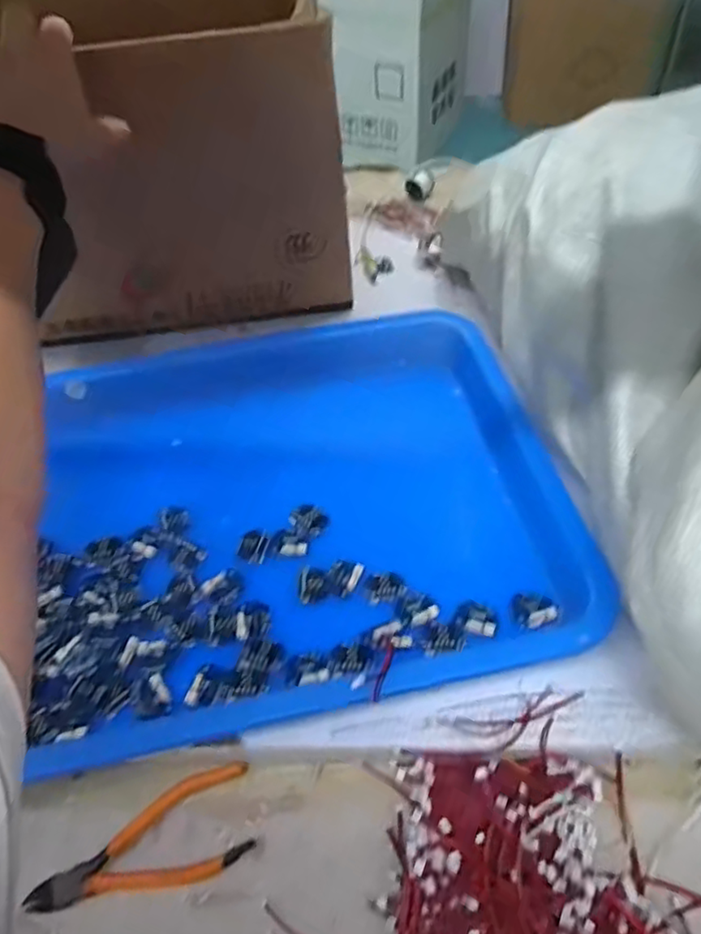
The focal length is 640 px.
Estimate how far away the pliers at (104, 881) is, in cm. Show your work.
Edge pixels: (34, 913), (242, 761)
True span parallel to the image plane ≈ 15.1 cm
Span in the image = √((242 − 34)² + (913 − 761)²) = 258 px
Depth = focal length × true span / span in the image = 640 × 15.1 / 258 = 37.5 cm
